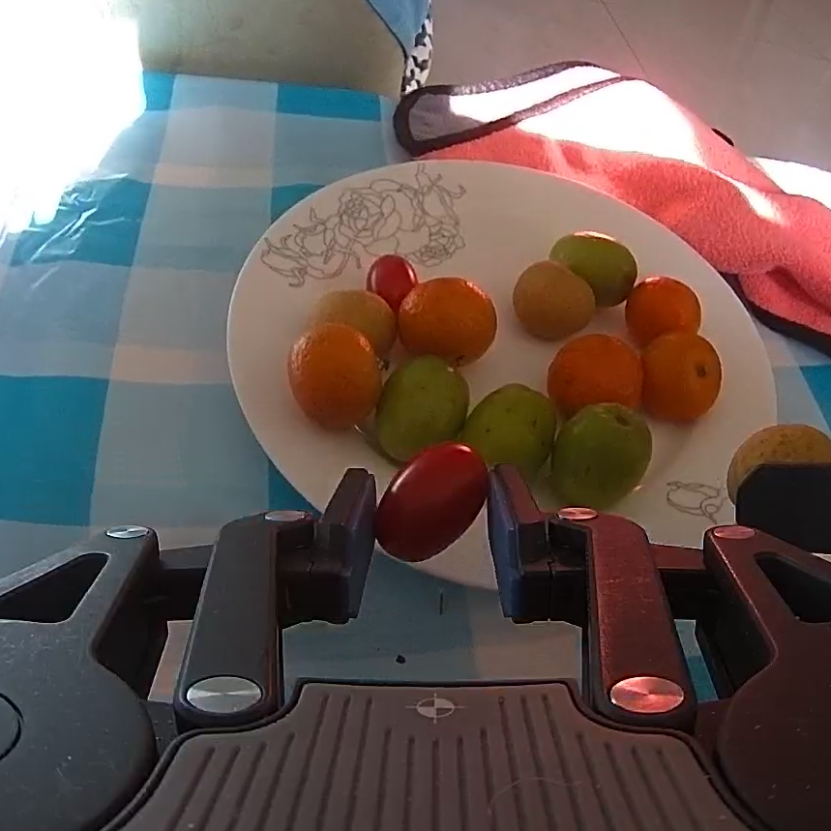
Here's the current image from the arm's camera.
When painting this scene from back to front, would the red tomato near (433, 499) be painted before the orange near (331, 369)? no
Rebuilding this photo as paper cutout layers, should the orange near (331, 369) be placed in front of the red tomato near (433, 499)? no
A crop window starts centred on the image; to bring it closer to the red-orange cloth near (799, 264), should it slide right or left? right
